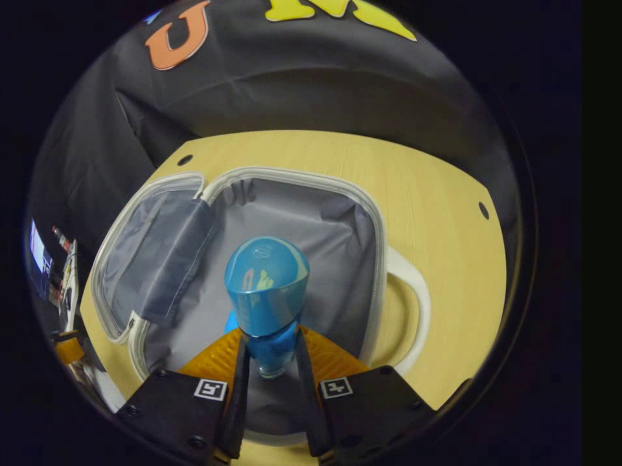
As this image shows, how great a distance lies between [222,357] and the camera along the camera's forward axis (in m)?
0.086

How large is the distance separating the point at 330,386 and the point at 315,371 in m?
0.018

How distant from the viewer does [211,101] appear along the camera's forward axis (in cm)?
43.8

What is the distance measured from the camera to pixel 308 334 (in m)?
0.119

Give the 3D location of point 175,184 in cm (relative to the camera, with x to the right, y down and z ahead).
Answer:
(-22.4, -10.1, 30.3)

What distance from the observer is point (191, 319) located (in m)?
0.215

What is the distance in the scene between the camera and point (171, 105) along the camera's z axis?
39.5cm

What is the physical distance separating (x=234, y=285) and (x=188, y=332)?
0.207 metres

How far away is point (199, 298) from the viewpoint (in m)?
0.232

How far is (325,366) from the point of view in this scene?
3.37 inches

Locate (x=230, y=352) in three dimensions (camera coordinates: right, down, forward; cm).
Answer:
(-4.1, 7.4, 9.3)

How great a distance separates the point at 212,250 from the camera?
0.870 ft
